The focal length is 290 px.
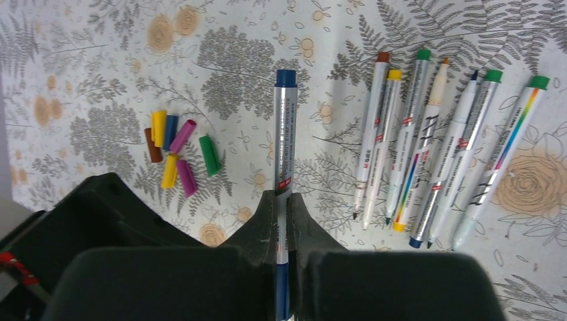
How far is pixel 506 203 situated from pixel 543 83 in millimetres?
81

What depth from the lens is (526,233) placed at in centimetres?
19.9

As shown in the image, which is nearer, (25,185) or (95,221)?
(95,221)

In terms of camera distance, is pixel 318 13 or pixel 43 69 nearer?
pixel 318 13

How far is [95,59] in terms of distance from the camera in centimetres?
37.3

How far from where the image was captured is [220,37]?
0.285 meters

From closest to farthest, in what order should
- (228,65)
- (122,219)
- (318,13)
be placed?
(122,219) < (318,13) < (228,65)

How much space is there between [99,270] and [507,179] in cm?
24.2

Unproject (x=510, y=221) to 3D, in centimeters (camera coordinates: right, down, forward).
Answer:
(15.8, 4.0, 20.2)

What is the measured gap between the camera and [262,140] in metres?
0.280

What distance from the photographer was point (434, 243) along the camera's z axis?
0.225m

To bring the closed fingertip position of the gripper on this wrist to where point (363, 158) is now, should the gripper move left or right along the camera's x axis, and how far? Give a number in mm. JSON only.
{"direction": "right", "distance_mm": 63}

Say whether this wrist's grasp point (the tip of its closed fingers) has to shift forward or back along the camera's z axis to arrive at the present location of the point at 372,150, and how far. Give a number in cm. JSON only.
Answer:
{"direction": "forward", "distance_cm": 7.9}

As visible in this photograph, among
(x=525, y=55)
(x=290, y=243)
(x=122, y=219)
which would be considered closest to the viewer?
(x=290, y=243)

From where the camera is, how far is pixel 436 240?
22.4cm

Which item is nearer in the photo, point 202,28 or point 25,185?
point 202,28

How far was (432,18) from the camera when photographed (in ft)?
0.675

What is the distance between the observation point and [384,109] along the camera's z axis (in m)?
0.221

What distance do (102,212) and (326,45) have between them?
202mm

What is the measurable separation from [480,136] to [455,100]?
0.102ft

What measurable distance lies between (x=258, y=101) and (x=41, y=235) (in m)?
0.192

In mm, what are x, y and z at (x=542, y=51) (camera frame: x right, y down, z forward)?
(163, -71, 182)

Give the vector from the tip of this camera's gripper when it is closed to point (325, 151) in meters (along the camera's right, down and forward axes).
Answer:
(0.036, -0.029, 0.105)

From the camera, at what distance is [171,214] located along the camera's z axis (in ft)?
1.146

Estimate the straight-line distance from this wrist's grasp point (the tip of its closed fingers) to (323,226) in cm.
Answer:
12.6

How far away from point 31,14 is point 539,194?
2.092 feet

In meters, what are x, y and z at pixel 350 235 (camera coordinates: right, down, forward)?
(0.057, 0.063, 0.255)
